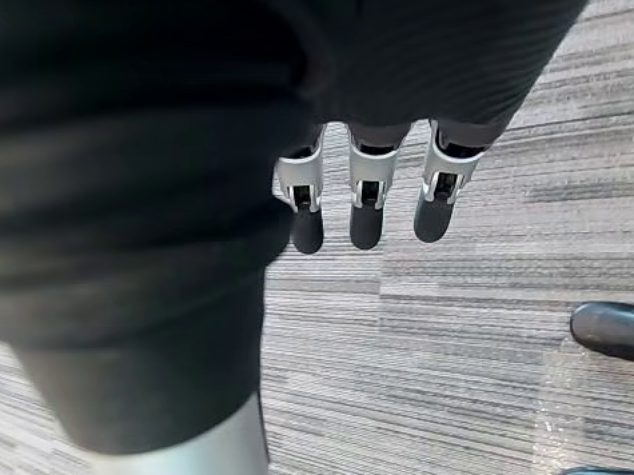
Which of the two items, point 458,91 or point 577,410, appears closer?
point 458,91

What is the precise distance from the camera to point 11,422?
128.6 cm

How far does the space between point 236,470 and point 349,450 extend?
69.3 cm

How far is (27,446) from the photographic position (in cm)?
122.0

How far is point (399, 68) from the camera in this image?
72 mm

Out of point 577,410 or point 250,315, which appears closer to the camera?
point 250,315

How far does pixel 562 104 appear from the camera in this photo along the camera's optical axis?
55.7 centimetres

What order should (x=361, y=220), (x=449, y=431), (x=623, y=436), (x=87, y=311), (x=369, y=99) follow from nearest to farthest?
(x=87, y=311) < (x=369, y=99) < (x=361, y=220) < (x=623, y=436) < (x=449, y=431)

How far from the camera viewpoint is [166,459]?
0.061m

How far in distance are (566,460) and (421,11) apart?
0.638 m

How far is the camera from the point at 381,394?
654 millimetres

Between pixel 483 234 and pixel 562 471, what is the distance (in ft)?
1.131

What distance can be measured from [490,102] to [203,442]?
88 mm

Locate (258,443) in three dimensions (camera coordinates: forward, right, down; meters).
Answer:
(0.074, -0.011, 0.039)

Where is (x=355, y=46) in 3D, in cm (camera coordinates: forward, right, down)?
(6.4, 0.6, -2.9)

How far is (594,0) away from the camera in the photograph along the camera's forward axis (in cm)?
55.4

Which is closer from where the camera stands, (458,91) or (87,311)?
(87,311)

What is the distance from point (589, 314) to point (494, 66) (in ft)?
1.782

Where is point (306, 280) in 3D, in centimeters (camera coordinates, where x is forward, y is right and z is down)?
(76.3, -2.0, 8.4)

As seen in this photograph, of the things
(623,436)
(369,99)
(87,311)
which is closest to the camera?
(87,311)

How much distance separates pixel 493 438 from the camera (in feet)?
1.807

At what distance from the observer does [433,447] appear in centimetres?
59.5

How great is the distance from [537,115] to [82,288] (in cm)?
64.8
